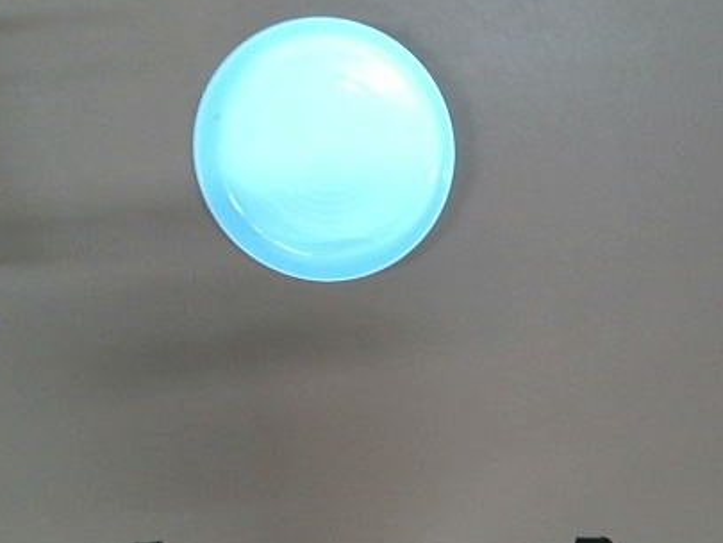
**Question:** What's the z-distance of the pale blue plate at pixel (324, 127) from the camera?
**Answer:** 501 millimeters from the camera.

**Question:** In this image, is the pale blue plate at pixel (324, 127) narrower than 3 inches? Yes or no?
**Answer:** No

